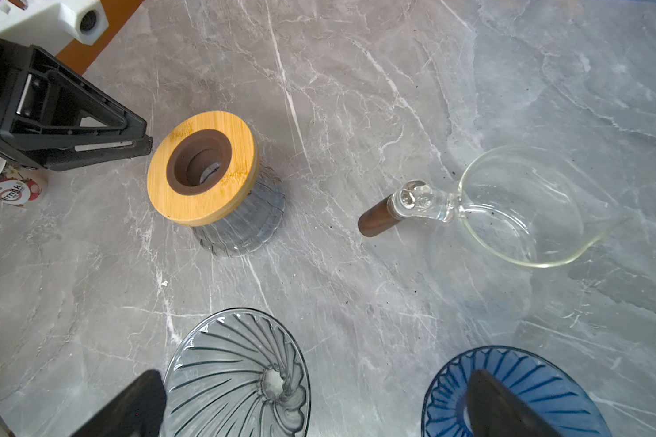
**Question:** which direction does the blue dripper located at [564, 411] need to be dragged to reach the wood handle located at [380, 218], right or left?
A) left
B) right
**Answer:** A

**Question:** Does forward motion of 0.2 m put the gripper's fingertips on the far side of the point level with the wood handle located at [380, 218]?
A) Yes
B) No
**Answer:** A

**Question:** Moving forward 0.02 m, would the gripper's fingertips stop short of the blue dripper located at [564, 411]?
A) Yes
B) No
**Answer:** A

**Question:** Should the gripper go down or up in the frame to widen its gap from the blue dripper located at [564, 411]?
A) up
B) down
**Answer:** A

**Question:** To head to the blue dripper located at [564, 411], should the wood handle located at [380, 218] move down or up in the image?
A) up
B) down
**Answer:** B

